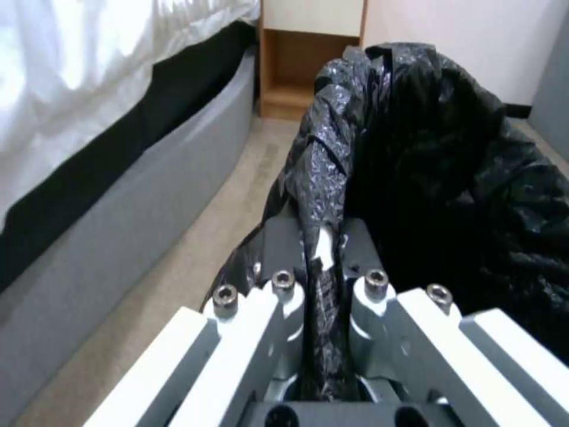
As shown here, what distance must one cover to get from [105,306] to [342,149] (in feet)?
1.909

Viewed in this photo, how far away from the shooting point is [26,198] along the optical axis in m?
0.370

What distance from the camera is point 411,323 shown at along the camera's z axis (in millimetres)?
73

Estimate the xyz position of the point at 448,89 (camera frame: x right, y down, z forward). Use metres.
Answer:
(0.096, -0.054, 0.168)

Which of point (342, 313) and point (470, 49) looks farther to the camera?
point (470, 49)

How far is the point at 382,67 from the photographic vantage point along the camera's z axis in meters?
0.158

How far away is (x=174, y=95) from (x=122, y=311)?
372mm

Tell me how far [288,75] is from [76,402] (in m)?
1.316

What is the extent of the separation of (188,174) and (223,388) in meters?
0.705

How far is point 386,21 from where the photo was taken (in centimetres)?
132.0

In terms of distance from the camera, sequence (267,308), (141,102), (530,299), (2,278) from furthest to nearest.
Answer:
(141,102)
(2,278)
(530,299)
(267,308)

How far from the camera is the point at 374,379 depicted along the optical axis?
0.092 metres

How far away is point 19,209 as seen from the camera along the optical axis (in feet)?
1.202

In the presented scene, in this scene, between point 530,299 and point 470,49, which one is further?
point 470,49

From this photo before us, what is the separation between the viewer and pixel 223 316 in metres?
0.084

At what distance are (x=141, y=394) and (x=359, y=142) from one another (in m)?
0.130

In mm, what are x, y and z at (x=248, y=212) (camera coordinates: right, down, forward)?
(-102, 1, 814)

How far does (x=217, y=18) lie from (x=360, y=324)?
85.0 centimetres

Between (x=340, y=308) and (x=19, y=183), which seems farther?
(x=19, y=183)

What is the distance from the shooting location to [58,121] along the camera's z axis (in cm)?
34.8

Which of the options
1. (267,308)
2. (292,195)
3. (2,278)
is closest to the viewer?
(267,308)

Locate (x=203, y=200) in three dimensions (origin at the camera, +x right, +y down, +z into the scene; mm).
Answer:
(-225, -24, 800)

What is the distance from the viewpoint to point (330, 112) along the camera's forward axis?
139mm
